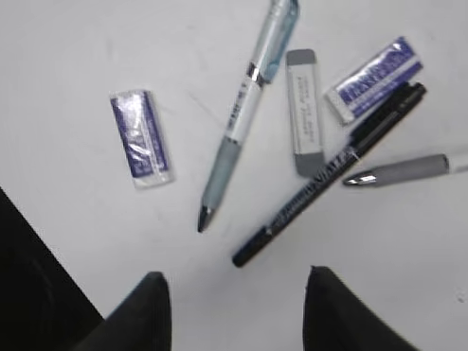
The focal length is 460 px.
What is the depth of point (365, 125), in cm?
24.2
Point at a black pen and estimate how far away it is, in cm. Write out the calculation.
Location: (332, 174)
Edge pixels: (236, 266), (418, 84)
Size in pixels = sqrt((418 - 236)^2 + (266 - 84)^2) = 257 px
Real size ≈ 13.5 cm
Distance = focal length * real size / size in pixels = 460 * 13.5 / 257 = 24.2 cm
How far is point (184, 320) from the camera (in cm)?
27.2
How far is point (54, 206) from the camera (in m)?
0.26
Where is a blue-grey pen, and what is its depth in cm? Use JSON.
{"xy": [246, 105], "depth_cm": 24.5}
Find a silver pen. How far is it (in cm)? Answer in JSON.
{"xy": [450, 164], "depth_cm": 24.9}
